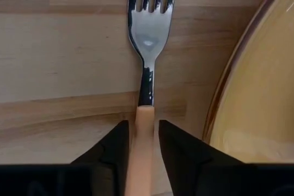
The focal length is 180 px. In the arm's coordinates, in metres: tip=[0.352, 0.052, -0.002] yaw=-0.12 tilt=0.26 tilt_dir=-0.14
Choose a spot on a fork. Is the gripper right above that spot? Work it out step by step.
Fork: pixel (145, 65)
Going straight down, the gripper lands at: (145, 130)
Error right in the image ≈ -0.002 m
Error up in the image ≈ 0.040 m
Image right, in the arm's axes = (cos(yaw), sin(yaw)) = (cos(-0.12), sin(-0.12)) = (0.993, -0.120)
Image up, in the arm's axes = (-sin(yaw), cos(yaw)) = (0.120, 0.993)
Move = error right * image right + error up * image up = -0.002 * (0.993, -0.120) + 0.040 * (0.120, 0.993) = (0.003, 0.040) m
New position = tip + move = (0.352, 0.052) + (0.003, 0.040) = (0.355, 0.092) m
Distance to move = sqrt(0.003^2 + 0.040^2) = 0.040 m
Lined up (within 0.02 m)? 0.040 >= 0.02, so no
